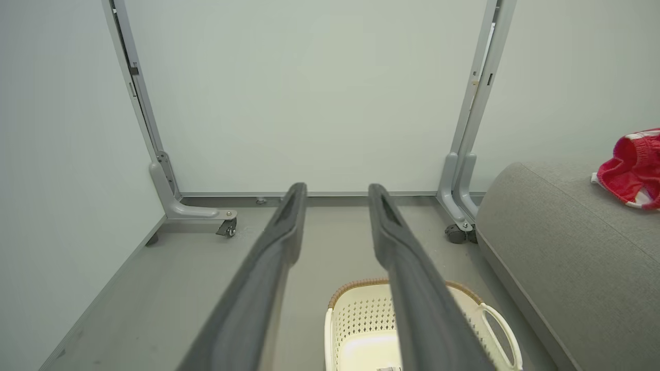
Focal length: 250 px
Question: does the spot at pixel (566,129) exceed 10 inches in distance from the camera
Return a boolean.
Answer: True

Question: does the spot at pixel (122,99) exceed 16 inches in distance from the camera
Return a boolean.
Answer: True

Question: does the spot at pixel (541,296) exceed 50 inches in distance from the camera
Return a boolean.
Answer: False

